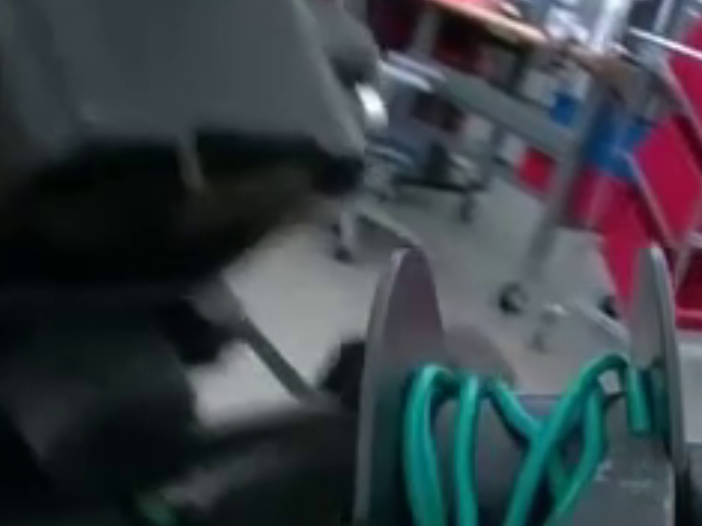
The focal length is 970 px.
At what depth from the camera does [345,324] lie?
3.018 meters

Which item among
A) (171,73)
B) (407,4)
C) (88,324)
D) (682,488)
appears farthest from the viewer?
(407,4)

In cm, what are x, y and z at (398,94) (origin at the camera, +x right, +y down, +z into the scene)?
(19.1, -62.2, 366.2)

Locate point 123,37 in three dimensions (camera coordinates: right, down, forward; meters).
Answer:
(-0.025, -0.026, 0.121)

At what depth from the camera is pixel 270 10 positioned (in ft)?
0.448

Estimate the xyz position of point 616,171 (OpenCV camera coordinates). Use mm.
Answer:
(912, -318, 3240)

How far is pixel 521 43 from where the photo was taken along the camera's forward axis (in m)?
3.719

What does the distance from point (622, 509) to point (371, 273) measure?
3452mm

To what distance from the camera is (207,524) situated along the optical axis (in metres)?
0.136

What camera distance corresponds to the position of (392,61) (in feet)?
11.835

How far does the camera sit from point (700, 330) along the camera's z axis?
3.058m

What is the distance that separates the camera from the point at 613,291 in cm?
328.4

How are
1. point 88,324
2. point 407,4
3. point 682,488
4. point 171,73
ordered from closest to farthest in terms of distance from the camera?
point 682,488
point 171,73
point 88,324
point 407,4

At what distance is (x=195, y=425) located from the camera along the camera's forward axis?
0.156m

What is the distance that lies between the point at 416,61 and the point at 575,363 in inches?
53.84

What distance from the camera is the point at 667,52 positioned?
2.979m

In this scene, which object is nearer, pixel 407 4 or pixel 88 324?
pixel 88 324

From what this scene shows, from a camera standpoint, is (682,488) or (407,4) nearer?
(682,488)

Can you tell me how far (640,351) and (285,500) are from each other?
58mm

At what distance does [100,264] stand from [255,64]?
0.117ft

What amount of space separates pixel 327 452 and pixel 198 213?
0.042 m
